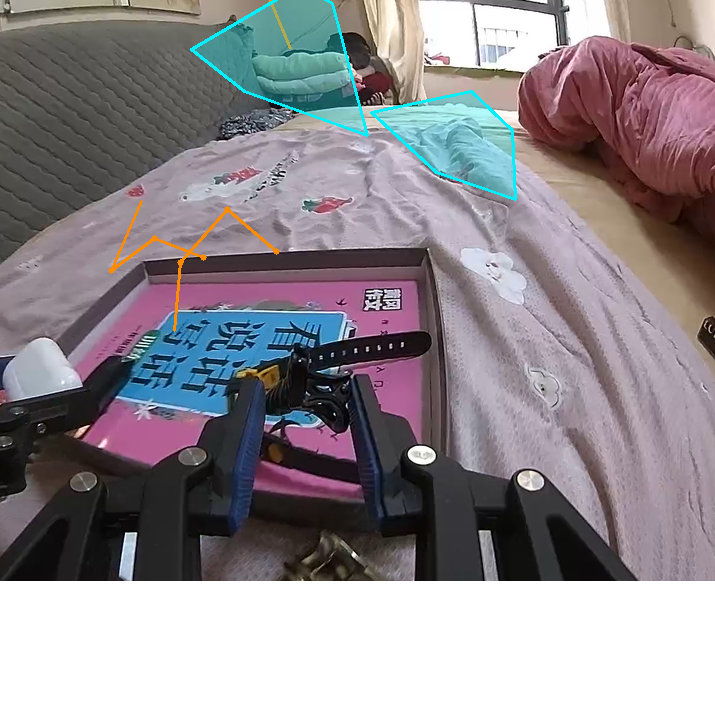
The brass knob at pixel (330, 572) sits 11.0 centimeters from the camera.
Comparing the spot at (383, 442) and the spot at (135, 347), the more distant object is the spot at (135, 347).
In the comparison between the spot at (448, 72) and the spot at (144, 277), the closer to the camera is the spot at (144, 277).
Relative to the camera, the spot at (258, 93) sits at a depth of 163.3 centimeters.
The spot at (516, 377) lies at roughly 22.0 centimeters from the camera.
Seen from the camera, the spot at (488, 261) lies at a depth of 36.5 centimeters.
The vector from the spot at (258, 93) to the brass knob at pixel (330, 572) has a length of 195.2 centimeters.
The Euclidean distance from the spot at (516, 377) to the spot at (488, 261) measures 17.1 centimeters.
